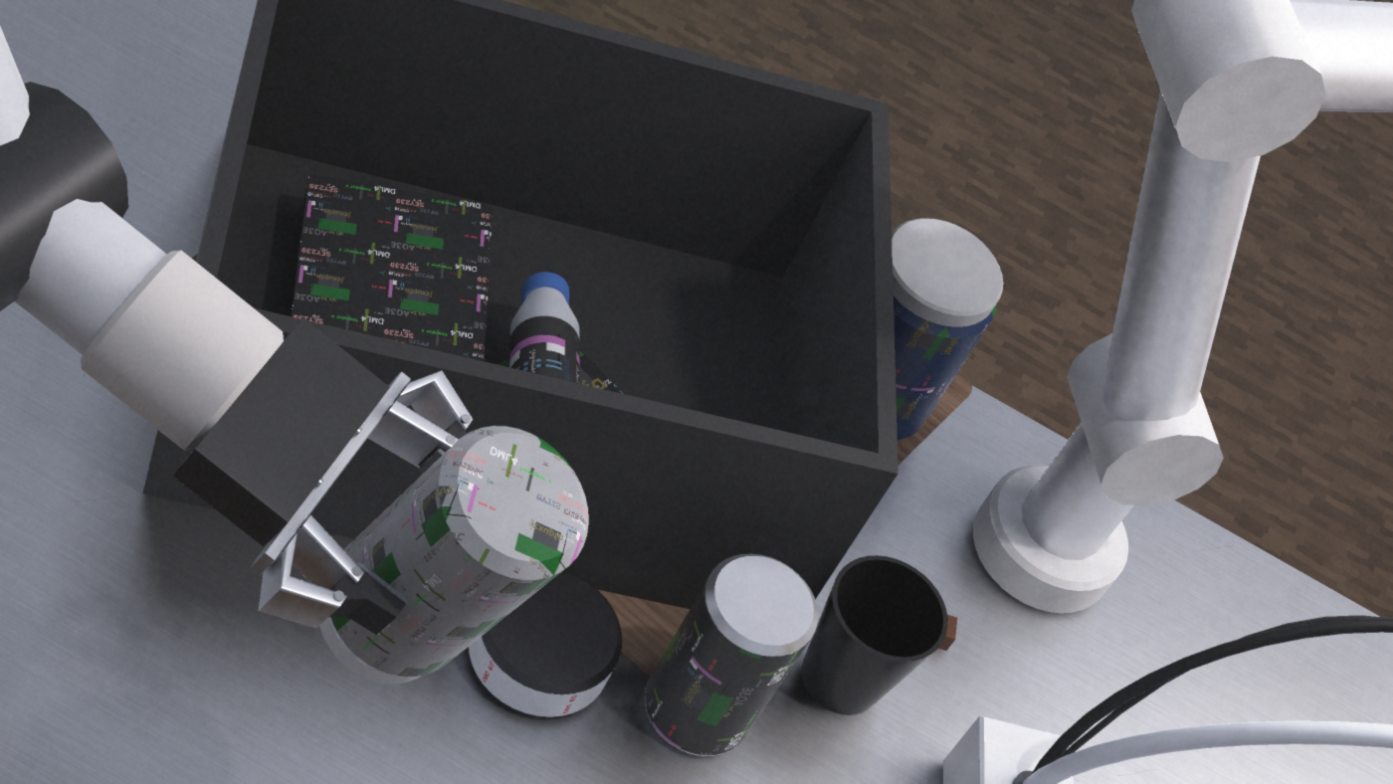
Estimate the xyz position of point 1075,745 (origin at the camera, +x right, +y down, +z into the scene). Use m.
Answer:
(0.216, 0.202, 1.334)

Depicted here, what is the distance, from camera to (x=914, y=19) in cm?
315.7

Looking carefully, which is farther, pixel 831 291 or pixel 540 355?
pixel 831 291

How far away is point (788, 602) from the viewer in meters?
1.295

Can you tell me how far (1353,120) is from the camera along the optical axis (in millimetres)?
3332

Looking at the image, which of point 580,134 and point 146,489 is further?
point 580,134

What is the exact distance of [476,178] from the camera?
1.553 m

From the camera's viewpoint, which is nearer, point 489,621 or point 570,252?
point 489,621

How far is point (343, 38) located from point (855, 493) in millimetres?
438

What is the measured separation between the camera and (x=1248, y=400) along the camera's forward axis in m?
2.907

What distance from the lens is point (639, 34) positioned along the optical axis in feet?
9.718

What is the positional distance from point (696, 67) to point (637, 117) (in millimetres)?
59

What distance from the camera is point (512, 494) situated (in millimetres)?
1001

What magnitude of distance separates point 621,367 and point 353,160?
0.225 m

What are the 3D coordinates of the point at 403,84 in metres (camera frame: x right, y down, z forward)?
(-0.186, -0.196, 1.489)

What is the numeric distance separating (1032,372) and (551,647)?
157.0 cm

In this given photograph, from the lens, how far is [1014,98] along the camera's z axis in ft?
10.239
